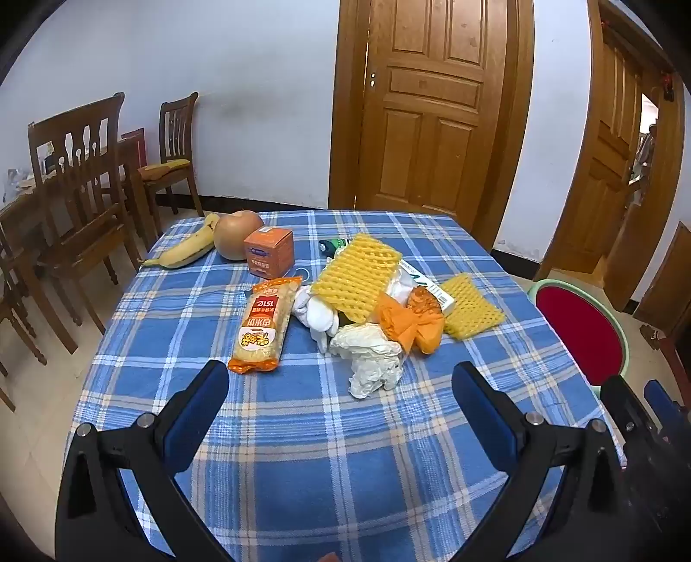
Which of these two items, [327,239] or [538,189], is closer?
[327,239]

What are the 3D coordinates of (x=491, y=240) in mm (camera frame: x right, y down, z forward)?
(821, -255, 1289)

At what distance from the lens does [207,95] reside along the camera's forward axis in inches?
48.01

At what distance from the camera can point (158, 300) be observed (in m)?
0.266

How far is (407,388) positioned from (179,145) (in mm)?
1934

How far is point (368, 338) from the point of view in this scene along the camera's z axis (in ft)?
0.664

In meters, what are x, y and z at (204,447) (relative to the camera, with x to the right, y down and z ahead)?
(-0.103, 0.119, 0.151)

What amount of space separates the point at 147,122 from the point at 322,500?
2459 mm

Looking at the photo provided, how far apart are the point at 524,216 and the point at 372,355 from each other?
1.411m

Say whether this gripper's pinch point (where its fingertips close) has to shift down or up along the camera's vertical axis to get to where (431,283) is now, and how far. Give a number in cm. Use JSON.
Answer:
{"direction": "up", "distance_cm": 3.8}

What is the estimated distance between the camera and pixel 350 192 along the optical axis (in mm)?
1510

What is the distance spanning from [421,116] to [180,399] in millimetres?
1600

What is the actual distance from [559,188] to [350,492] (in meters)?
1.548

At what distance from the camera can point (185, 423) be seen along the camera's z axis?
0.067m

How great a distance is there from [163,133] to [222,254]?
185.4cm

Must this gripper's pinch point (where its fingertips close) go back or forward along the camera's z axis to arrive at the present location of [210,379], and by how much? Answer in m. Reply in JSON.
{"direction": "back", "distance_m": 0.041}

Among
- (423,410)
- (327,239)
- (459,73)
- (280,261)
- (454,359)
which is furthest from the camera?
(459,73)

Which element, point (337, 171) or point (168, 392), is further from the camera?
point (337, 171)

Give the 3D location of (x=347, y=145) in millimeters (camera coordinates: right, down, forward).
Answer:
(28, -753, 1286)

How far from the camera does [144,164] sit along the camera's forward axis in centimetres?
153.7

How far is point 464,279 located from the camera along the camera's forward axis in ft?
0.987

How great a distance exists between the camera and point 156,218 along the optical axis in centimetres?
133.1

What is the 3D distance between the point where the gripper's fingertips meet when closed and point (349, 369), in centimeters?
9.9

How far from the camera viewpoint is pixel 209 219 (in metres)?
0.370

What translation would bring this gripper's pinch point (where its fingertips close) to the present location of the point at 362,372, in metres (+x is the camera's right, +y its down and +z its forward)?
(0.016, 0.030, 0.064)

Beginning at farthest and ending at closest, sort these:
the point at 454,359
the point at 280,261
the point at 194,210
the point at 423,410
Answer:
1. the point at 194,210
2. the point at 280,261
3. the point at 454,359
4. the point at 423,410

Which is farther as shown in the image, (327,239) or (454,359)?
(327,239)
